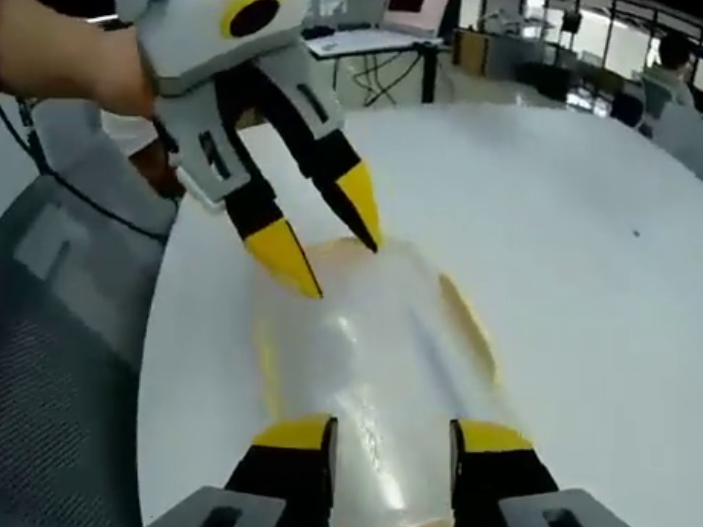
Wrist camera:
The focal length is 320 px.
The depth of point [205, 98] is one hundred thirty millimetres.
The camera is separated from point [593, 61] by three thousand seventy-two millimetres.
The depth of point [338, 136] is one hundred sixty-seven millimetres.
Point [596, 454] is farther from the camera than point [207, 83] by twenty-one millimetres.
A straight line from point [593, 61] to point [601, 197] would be five thousand fifty-eight millimetres long.
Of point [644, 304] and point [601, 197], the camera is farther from point [601, 197].
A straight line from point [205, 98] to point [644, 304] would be four hundred four millimetres long.
